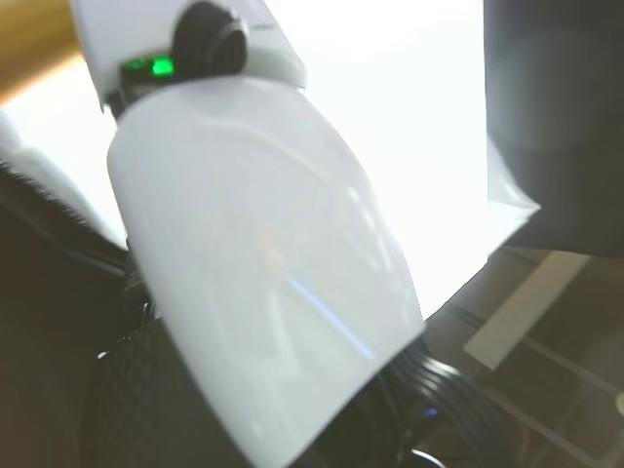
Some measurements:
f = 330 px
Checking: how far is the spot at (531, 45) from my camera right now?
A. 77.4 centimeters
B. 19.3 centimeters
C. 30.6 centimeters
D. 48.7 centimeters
D. 48.7 centimeters
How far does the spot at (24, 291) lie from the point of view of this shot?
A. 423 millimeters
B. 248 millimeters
A. 423 millimeters
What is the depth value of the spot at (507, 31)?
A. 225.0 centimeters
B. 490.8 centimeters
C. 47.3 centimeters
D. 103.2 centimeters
C. 47.3 centimeters
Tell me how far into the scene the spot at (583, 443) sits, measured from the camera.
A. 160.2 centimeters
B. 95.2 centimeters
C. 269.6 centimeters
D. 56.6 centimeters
A. 160.2 centimeters
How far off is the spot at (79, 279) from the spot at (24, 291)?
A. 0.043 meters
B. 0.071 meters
B. 0.071 meters
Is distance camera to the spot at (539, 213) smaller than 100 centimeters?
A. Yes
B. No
A. Yes
